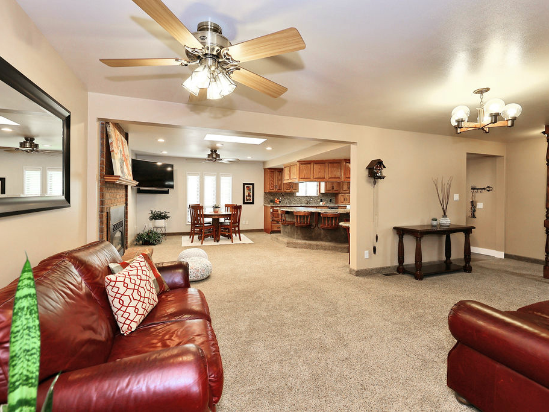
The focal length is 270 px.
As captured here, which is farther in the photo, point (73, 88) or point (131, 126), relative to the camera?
point (131, 126)

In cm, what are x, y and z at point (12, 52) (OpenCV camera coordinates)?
(-146, -86, 150)

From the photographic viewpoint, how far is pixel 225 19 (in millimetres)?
1702

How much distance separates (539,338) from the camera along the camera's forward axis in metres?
1.27

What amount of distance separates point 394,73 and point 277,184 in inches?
271

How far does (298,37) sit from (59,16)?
153cm

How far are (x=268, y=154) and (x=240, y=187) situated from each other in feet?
6.70

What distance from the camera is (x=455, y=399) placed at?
5.57 ft

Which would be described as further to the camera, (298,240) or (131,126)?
(298,240)

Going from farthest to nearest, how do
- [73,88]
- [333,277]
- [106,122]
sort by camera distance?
[333,277]
[106,122]
[73,88]

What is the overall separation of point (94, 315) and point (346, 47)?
2.35 m

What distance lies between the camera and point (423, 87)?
8.99ft

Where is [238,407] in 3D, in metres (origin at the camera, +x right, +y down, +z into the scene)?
(-0.22, 1.21, 1.62)

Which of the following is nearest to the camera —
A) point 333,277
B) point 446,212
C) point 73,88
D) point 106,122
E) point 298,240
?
point 73,88

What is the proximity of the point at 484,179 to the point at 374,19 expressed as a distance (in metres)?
5.90

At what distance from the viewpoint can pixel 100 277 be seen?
1.73 metres

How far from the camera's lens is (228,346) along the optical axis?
2.27 metres

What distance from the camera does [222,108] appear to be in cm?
336

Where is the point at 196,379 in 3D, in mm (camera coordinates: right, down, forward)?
(-285, 629, 977)

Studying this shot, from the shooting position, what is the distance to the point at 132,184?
13.6ft

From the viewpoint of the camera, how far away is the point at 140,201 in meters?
7.92

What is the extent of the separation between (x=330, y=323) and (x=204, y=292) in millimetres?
1668
